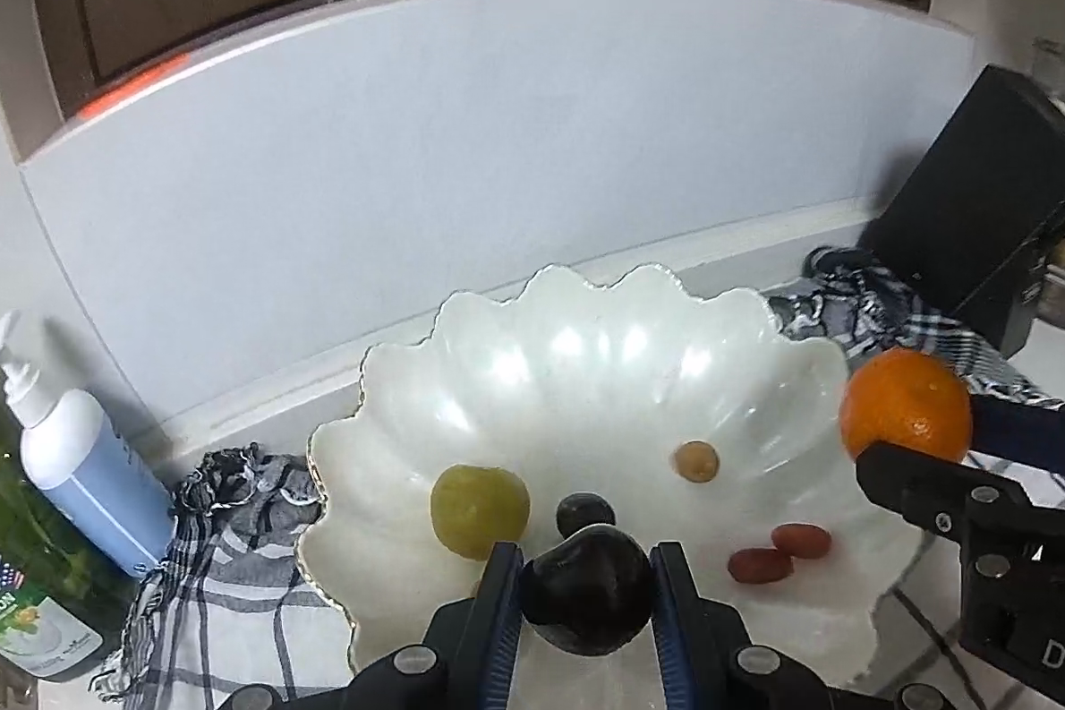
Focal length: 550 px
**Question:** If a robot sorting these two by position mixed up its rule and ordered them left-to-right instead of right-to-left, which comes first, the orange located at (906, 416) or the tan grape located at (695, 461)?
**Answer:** The tan grape

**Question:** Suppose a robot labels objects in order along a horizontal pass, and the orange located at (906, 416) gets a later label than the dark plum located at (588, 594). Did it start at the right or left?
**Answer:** Left

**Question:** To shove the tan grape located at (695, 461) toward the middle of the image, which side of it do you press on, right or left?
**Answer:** Right

